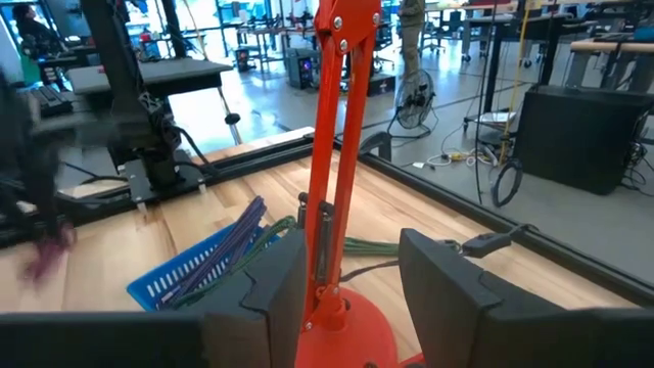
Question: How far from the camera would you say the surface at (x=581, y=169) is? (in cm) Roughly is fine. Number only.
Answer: 209

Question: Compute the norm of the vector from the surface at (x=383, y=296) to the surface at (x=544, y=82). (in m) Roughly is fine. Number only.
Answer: 2.93

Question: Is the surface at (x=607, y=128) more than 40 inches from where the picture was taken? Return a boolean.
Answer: true

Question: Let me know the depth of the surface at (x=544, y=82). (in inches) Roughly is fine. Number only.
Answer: 102

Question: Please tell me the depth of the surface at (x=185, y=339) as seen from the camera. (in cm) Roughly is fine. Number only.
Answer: 4

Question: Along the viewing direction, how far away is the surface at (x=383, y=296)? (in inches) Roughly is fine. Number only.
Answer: 15

